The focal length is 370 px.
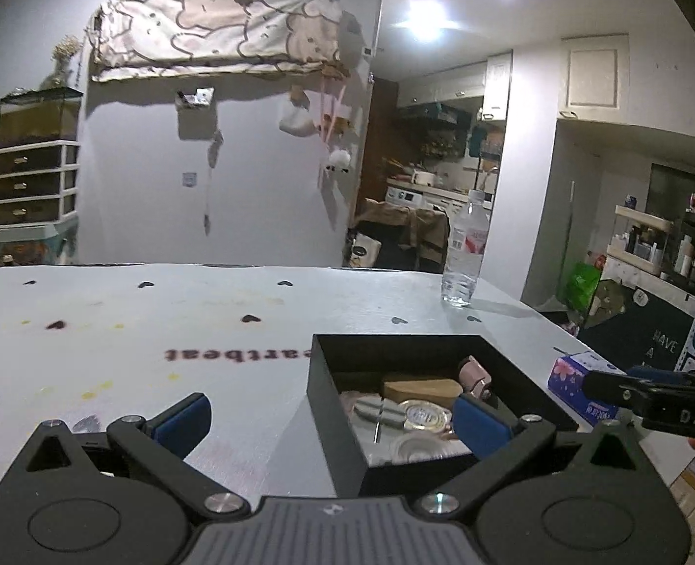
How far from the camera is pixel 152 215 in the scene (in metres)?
1.266

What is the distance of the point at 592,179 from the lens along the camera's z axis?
181.0 cm

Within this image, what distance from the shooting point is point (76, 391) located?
28.3 cm

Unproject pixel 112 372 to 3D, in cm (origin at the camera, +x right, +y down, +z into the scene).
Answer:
(-25.4, 9.3, 32.8)

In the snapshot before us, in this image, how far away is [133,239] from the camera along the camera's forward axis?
4.122 ft

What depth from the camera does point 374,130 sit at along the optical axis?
3.521 meters

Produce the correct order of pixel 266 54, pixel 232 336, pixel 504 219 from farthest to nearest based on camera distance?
pixel 504 219 → pixel 266 54 → pixel 232 336

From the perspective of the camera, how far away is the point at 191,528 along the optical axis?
0.049 meters

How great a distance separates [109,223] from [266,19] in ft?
3.284

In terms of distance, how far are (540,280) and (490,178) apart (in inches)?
32.65

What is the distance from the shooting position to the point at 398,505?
0.058m

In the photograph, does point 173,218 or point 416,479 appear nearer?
point 416,479

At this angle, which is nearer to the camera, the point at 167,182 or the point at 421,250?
the point at 167,182

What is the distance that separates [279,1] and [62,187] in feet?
3.480

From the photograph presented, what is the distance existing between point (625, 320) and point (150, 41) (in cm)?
229.7

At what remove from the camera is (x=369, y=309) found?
60.9cm

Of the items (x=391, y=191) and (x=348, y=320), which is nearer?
(x=348, y=320)

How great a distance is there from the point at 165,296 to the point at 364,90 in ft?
3.966

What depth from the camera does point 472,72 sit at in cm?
235.0

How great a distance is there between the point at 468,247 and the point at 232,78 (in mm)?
1093

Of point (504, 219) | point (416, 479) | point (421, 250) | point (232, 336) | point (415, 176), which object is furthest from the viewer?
point (415, 176)

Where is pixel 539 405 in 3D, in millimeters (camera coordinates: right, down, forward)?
(181, 111, 295)

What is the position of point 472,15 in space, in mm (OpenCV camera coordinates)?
(710, -1506, 1564)
